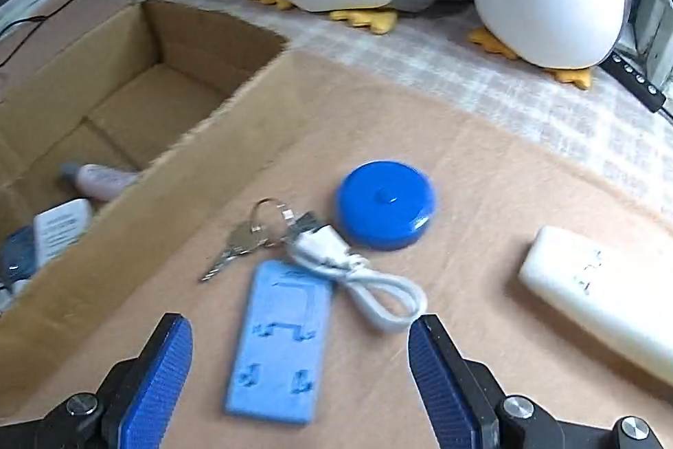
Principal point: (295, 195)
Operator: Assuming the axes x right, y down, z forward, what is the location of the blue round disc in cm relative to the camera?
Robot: [4.4, -0.4, 21.1]
